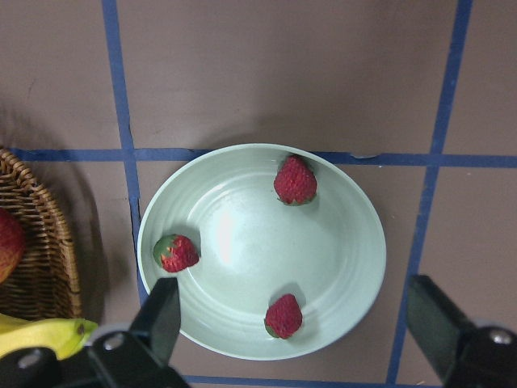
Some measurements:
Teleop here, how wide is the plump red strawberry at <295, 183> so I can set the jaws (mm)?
About 29 millimeters
